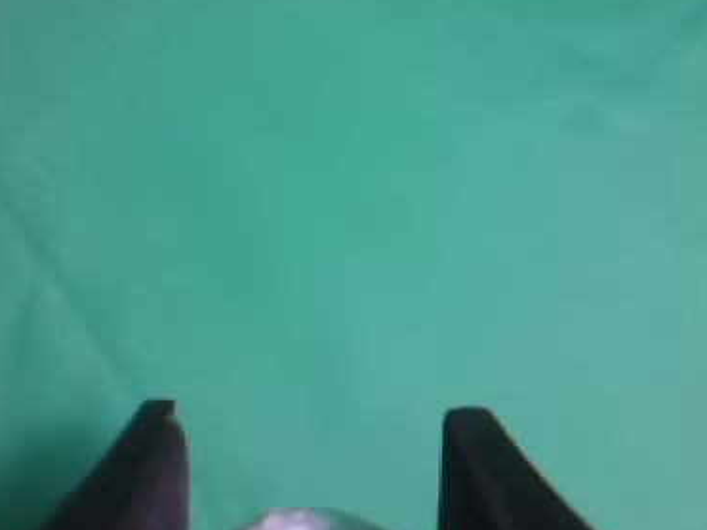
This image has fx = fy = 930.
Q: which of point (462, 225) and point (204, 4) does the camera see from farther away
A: Point (204, 4)
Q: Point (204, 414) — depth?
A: 0.294 m
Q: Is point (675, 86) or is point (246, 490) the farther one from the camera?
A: Point (675, 86)
